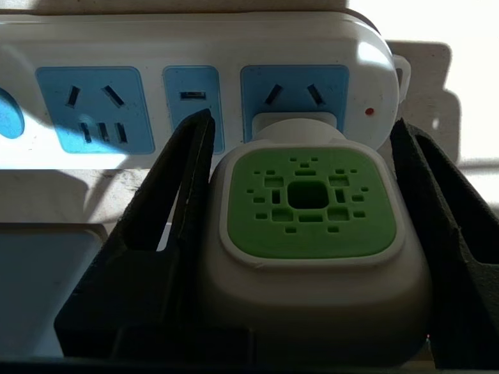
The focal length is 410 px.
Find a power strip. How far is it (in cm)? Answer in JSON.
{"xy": [46, 92], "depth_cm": 15.3}
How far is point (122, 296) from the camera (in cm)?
6.7
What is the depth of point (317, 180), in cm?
9.2
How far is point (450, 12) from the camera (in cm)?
16.7
